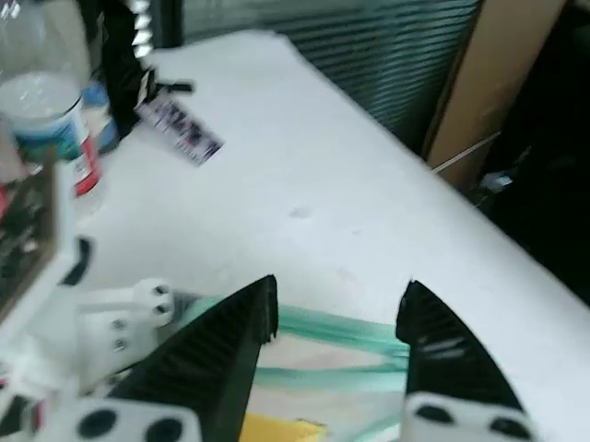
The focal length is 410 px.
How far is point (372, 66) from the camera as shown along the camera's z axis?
92.5 centimetres

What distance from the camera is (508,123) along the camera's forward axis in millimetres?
1300

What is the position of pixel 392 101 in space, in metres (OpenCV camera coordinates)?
(0.216, -0.299, 1.040)

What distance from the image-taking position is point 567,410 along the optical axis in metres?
0.366

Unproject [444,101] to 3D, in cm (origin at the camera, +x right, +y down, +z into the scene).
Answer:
(33.5, -28.8, 100.4)

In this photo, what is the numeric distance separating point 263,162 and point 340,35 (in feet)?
1.478

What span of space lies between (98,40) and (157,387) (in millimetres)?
399

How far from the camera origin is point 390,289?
41.7cm

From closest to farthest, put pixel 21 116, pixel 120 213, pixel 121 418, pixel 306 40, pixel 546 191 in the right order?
pixel 121 418 → pixel 21 116 → pixel 120 213 → pixel 546 191 → pixel 306 40

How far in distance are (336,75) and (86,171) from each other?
2.050 feet

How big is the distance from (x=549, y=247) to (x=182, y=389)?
647mm

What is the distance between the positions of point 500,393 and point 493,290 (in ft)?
1.270

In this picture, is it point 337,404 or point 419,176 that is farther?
point 419,176

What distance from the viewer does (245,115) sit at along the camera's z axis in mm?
552

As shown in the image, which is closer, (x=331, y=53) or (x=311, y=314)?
(x=311, y=314)

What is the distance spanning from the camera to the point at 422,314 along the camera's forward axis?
4.39 inches

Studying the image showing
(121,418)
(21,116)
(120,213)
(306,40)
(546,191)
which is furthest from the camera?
(306,40)

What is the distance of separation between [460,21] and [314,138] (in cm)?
66.3

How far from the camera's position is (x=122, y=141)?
0.487m

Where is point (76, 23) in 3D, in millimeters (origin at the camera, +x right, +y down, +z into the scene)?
(-201, -174, 365)

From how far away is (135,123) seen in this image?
1.612 ft

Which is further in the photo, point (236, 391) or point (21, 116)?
point (21, 116)

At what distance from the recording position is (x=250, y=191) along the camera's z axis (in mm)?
470
